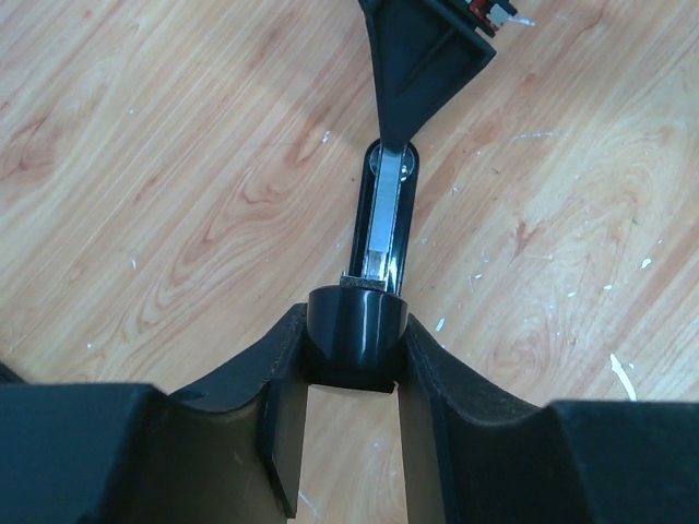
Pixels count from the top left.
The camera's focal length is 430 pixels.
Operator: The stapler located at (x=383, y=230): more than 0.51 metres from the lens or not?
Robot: No
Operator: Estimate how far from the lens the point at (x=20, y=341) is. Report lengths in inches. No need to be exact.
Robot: 12 inches
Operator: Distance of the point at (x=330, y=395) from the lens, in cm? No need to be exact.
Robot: 26 centimetres
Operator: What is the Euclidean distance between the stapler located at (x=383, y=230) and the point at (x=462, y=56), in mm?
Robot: 103 millimetres
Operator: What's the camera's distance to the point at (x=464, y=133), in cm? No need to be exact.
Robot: 29 centimetres
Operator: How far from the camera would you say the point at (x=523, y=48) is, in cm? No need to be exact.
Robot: 29 centimetres
